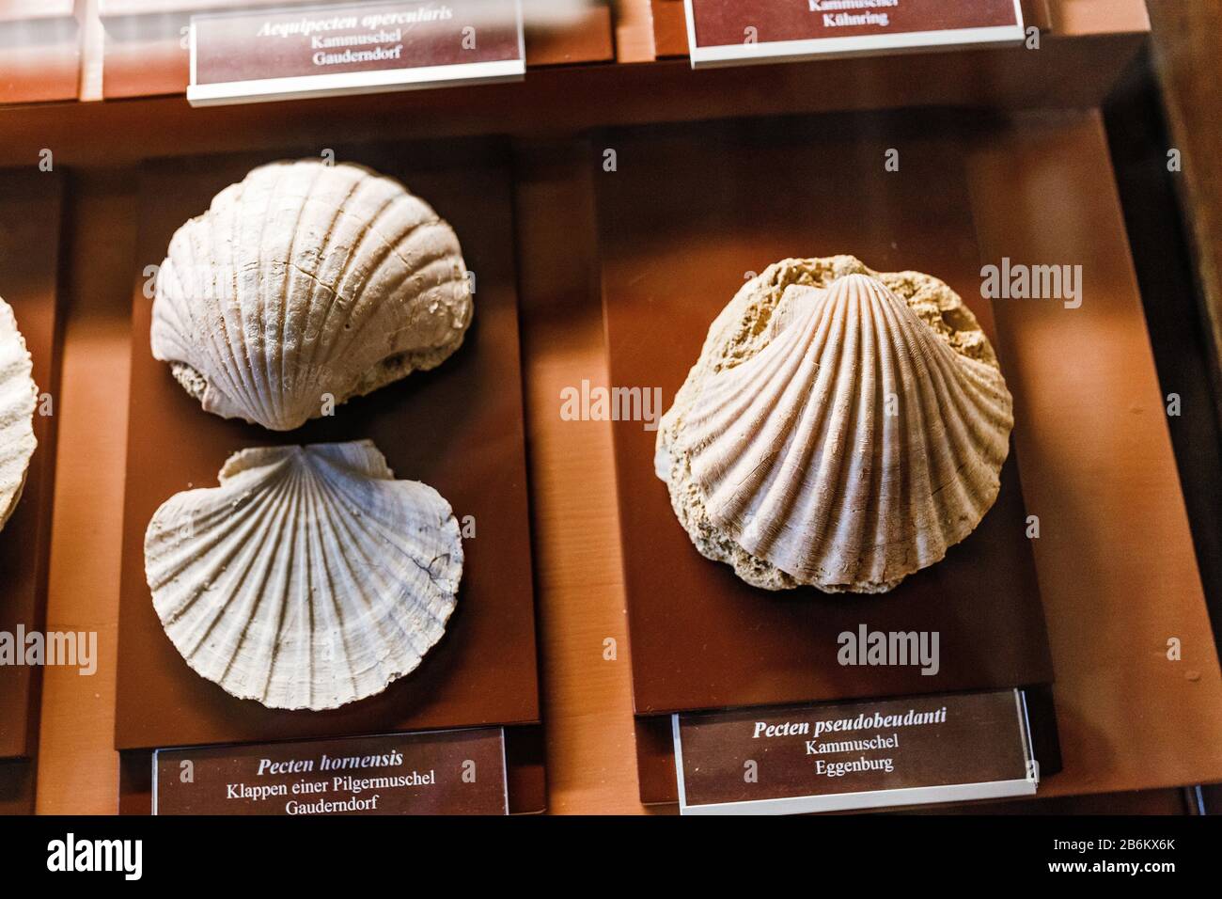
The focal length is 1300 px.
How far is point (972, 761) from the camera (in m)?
0.318
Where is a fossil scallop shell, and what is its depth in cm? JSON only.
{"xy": [838, 428], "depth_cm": 30.4}
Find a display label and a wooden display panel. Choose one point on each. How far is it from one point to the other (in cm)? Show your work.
Display label: pixel (855, 756), depth: about 31.9 cm
Wooden display panel: pixel (667, 333), depth: about 34.2 cm
Gap across the image: about 11.5 cm
Depth gap = 34.2 - 31.9 = 2.3 cm
Straight-line distance = sqrt(gap across the image^2 + depth gap^2) = sqrt(11.5^2 + 2.3^2) = 11.7 cm
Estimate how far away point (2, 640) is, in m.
0.327
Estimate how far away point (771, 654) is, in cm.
32.5
